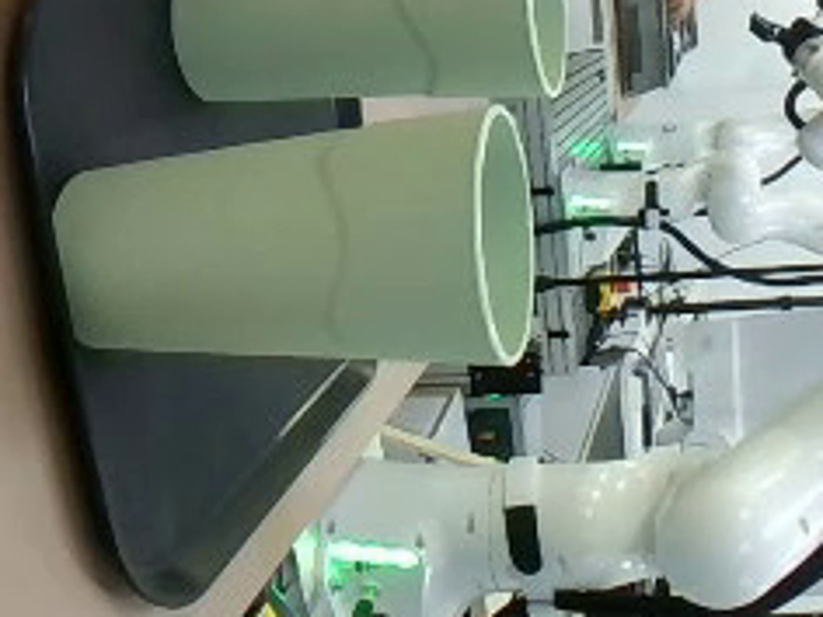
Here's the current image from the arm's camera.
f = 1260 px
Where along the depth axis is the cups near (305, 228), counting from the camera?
38.4 cm

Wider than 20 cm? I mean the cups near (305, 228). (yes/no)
no

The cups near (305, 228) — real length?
16.6 cm

